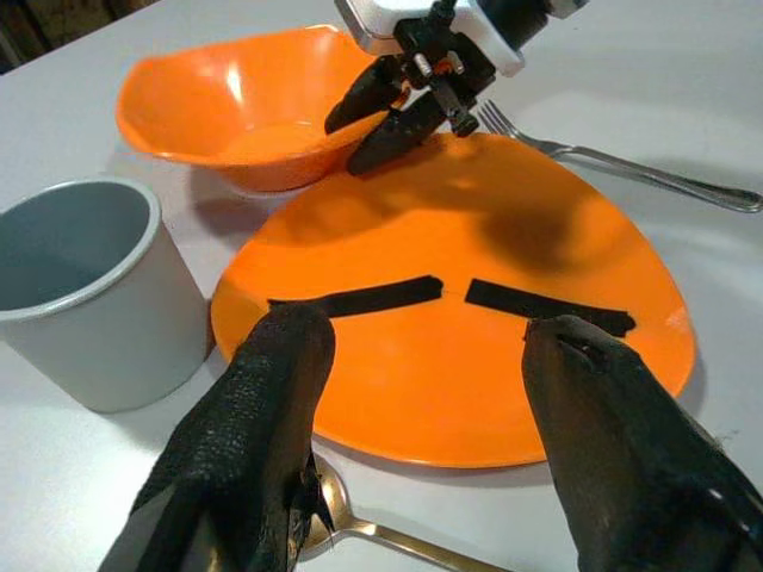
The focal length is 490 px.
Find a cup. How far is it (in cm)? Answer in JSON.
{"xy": [104, 304], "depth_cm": 18.8}
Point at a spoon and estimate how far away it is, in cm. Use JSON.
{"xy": [348, 524], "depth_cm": 19.7}
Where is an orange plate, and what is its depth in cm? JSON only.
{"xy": [240, 107], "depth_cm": 38.4}
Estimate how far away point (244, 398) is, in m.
0.065
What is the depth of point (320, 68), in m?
0.372
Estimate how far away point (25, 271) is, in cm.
22.3
